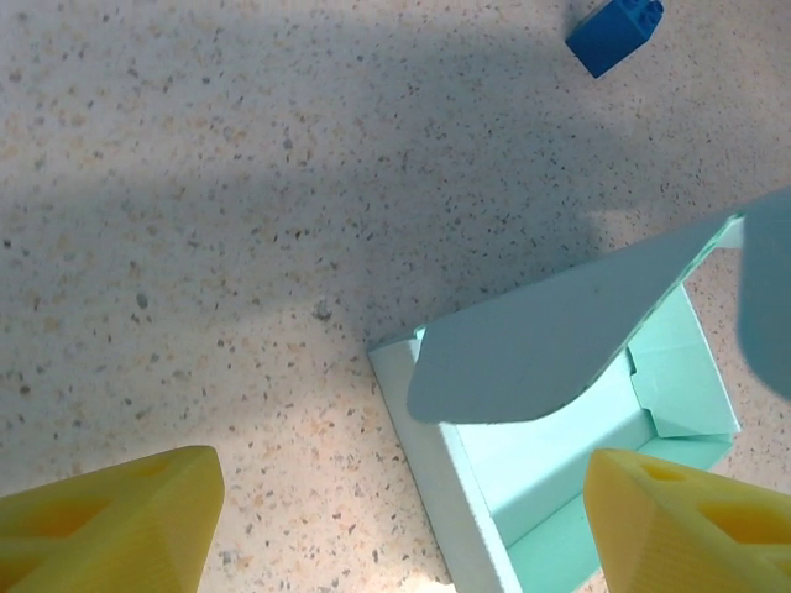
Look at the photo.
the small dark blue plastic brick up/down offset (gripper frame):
Up by 8.7 cm.
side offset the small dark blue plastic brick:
Right by 12.6 cm.
